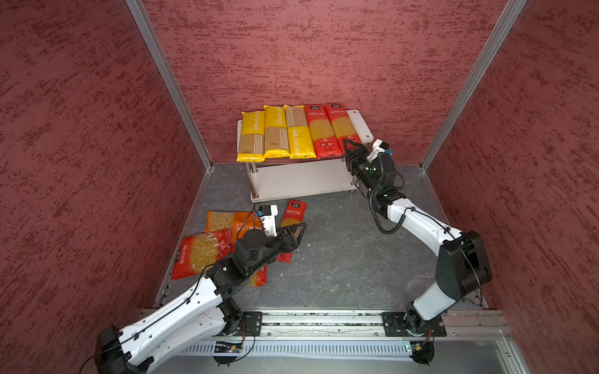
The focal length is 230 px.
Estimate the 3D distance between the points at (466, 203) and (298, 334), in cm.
83.9
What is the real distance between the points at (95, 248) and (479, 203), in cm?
126.9
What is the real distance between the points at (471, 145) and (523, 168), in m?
0.252
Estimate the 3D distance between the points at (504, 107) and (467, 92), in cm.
19.8
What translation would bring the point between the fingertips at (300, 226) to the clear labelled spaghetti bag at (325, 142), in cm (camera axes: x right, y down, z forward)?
8.5, -27.9, 7.2
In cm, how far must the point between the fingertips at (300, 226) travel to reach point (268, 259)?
15.3
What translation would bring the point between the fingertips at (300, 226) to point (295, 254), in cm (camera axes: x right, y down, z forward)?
-2.5, 14.9, 20.1
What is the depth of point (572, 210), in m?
0.574
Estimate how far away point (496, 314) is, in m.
0.788
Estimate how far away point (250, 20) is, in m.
0.746
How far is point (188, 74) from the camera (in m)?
0.896
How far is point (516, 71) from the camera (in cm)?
73.0
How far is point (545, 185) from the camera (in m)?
0.637
